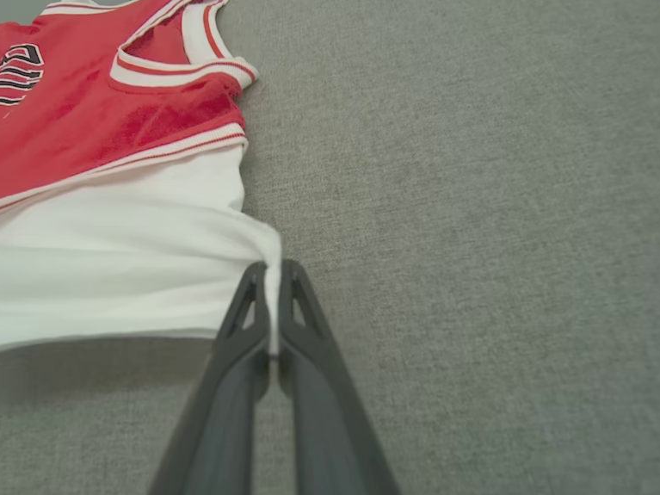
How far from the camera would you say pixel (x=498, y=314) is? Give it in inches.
5.5 in
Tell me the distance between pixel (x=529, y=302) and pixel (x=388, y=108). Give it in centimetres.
10.3 cm
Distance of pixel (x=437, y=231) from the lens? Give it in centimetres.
15.8 cm
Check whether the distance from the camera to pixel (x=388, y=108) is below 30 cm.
yep
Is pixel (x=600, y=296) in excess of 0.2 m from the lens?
nope
